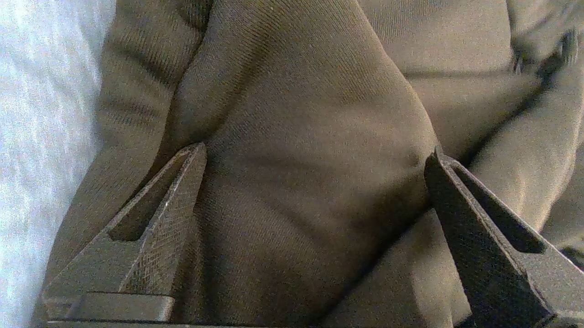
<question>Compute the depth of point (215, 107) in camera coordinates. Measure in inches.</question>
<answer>3.3</answer>
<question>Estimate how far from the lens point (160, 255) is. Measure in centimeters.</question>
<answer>6.3</answer>
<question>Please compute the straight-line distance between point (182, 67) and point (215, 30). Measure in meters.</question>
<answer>0.017</answer>
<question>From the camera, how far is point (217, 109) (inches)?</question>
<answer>3.3</answer>
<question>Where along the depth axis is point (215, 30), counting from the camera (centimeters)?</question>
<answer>10.3</answer>
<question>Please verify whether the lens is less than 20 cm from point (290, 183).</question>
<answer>Yes</answer>
